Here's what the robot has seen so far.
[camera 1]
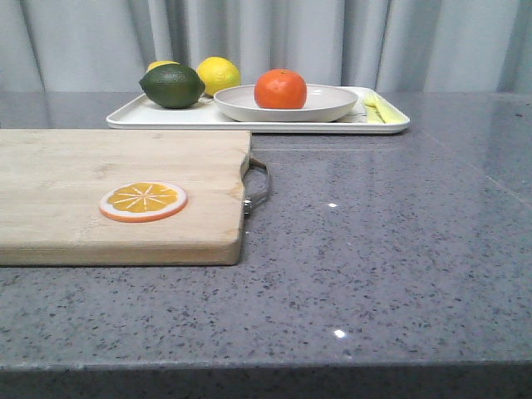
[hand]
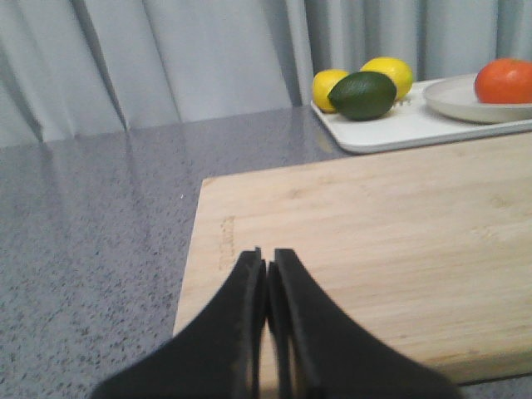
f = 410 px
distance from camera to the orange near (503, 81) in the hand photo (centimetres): 46.5
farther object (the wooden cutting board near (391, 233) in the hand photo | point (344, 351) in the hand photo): wooden cutting board near (391, 233) in the hand photo
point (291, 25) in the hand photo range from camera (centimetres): 62.9
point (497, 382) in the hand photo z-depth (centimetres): 17.0
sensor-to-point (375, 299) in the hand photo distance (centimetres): 20.1
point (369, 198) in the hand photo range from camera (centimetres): 30.2
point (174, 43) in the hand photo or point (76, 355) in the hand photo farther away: point (174, 43) in the hand photo
